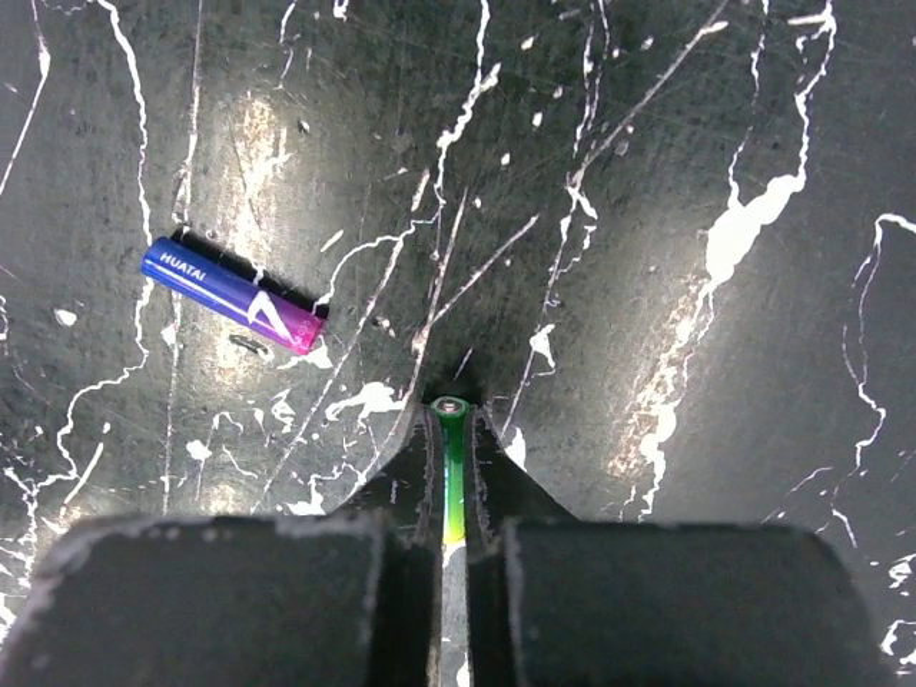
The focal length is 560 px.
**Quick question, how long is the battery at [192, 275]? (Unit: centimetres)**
4.2 cm

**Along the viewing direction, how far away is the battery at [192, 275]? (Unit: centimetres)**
12.9 cm

